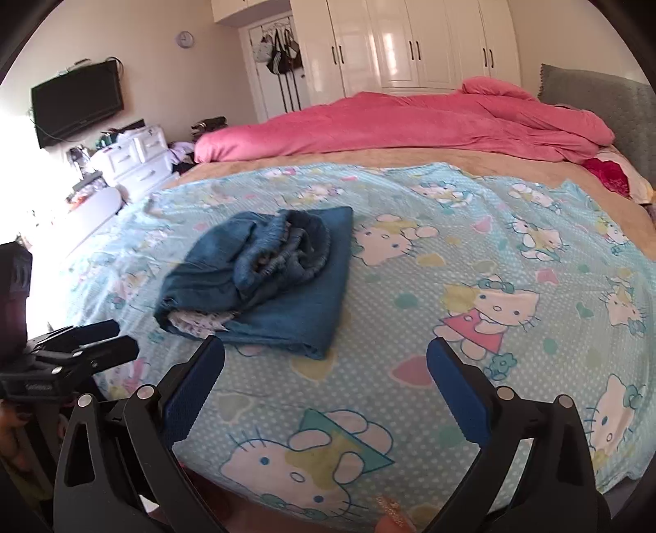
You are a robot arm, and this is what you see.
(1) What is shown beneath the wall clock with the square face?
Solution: The wall clock is round, not square.
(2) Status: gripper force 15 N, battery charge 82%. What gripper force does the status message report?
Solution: 15 N.
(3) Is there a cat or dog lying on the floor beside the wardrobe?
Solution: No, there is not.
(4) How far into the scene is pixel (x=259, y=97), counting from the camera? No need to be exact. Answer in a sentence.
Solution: Pixel (x=259, y=97) has a depth from the camera of 112 in.
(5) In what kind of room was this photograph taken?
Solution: It was taken in a bedroom.
